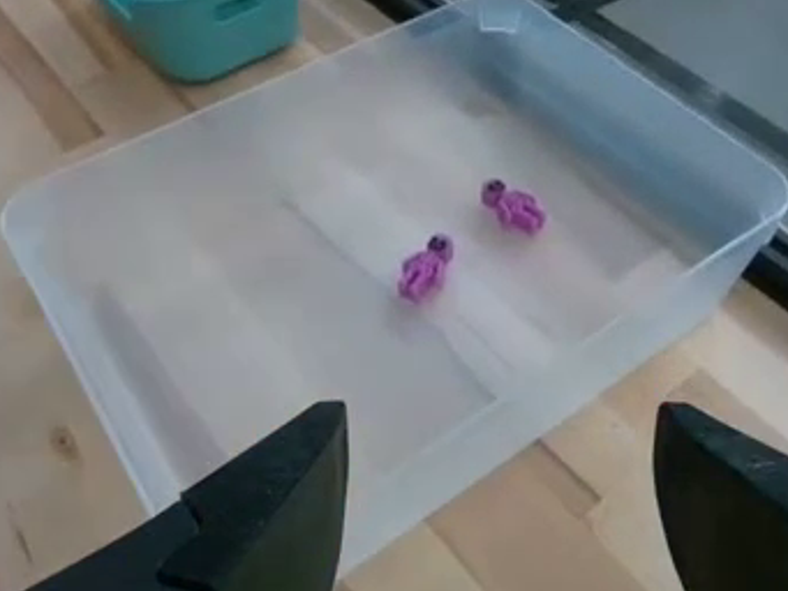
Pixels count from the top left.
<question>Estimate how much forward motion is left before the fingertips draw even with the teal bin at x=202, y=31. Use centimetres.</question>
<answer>33 cm.</answer>
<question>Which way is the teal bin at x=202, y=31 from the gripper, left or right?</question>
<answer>Left.</answer>
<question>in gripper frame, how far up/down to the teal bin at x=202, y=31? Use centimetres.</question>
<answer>Up: 6 cm.</answer>
